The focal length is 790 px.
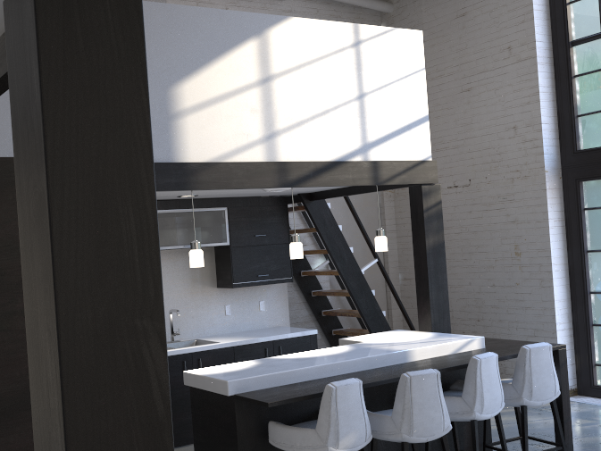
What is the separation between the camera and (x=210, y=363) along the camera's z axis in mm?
7325

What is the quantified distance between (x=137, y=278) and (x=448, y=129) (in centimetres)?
851

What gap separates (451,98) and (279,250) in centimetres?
279

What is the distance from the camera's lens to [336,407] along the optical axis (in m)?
4.69

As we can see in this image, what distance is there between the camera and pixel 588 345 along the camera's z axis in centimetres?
825

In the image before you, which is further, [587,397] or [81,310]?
[587,397]

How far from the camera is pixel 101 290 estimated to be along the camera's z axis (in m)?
1.08

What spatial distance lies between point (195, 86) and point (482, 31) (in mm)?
4442

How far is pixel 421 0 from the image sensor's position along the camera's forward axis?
9.59 meters

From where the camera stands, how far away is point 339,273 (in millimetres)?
8419

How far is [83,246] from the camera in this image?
107 cm

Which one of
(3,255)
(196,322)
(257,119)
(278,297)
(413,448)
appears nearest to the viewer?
(3,255)

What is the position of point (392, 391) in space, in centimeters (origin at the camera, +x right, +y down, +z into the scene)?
(65, 118, 565)

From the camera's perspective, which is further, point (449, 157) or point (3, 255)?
point (449, 157)

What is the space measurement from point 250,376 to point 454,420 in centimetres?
146

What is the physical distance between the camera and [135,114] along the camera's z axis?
1.13 meters

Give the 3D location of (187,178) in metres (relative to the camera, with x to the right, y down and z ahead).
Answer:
(-0.78, -0.33, 5.43)

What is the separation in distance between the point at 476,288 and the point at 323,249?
1833 millimetres

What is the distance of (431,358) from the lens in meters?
5.84

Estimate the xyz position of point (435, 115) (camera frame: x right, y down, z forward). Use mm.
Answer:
(1583, -1293, 9485)

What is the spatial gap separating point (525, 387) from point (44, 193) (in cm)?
514

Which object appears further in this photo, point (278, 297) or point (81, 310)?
point (278, 297)

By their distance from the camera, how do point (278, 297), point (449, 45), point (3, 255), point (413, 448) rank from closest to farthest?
point (3, 255) < point (413, 448) < point (278, 297) < point (449, 45)
